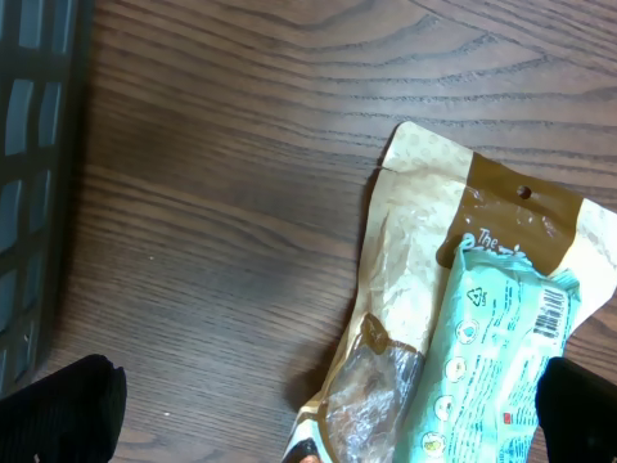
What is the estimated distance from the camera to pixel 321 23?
0.205m

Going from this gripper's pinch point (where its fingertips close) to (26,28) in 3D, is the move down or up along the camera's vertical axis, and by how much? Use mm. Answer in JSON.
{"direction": "up", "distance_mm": 99}

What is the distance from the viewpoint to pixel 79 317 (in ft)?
0.813

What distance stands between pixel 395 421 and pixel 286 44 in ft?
0.653

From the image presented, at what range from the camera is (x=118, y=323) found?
24.9cm

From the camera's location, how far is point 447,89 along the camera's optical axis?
0.699 ft

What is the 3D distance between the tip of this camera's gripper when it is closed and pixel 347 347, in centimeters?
14.0

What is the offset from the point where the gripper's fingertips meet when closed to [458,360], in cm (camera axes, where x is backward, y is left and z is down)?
(-10.3, -7.1, 2.8)

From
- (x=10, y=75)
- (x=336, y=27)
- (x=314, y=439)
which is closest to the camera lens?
(x=10, y=75)

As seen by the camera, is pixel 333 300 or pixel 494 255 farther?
pixel 333 300

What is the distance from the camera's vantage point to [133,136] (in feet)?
0.721

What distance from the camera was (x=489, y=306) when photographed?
0.654 ft

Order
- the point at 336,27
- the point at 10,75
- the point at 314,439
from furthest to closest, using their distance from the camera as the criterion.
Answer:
the point at 314,439
the point at 336,27
the point at 10,75

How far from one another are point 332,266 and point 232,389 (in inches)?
4.01

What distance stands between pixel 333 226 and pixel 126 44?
0.140 m

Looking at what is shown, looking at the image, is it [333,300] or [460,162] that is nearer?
[460,162]

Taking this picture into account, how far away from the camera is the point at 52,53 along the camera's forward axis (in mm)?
157

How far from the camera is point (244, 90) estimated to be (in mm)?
214

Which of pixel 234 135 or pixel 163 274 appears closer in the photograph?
pixel 234 135

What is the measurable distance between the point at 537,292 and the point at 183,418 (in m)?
0.224

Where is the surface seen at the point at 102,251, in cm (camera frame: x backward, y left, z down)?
(-23.7, 11.6, 1.1)

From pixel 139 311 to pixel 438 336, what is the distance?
0.169m

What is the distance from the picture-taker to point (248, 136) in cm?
22.0

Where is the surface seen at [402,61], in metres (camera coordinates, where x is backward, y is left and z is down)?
(-0.210, -0.048, -0.086)

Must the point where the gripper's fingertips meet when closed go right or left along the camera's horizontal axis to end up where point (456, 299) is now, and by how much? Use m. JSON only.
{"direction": "right", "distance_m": 0.070}

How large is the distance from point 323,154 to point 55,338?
19.3 centimetres

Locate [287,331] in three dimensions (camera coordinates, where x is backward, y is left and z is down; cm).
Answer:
(-25.0, 1.3, 6.0)
